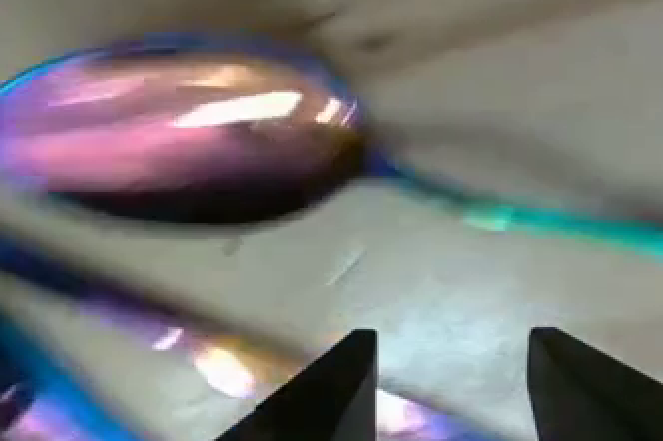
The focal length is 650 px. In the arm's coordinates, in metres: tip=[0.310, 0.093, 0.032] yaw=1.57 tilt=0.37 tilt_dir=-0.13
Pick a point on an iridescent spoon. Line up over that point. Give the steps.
Iridescent spoon: pixel (160, 124)
Going straight down, the gripper lands at: (460, 221)
Error right in the picture ≈ -0.057 m
Error up in the picture ≈ 0.024 m
Picture right, in the arm's axes = (cos(yaw), sin(yaw)) = (cos(1.57), sin(1.57)) = (0.001, 1.000)
Picture up, in the arm's axes = (-sin(yaw), cos(yaw)) = (-1.000, 0.001)
Move = error right * picture right + error up * picture up = -0.057 * (0.001, 1.000) + 0.024 * (-1.000, 0.001) = (-0.024, -0.057) m
Target = tip + move = (0.310, 0.093) + (-0.024, -0.057) = (0.286, 0.036) m
Length of the move = sqrt((-0.024)^2 + (-0.057)^2) = 0.062 m
Lined up before moving (within 0.02 m)? 0.062 >= 0.02, so no
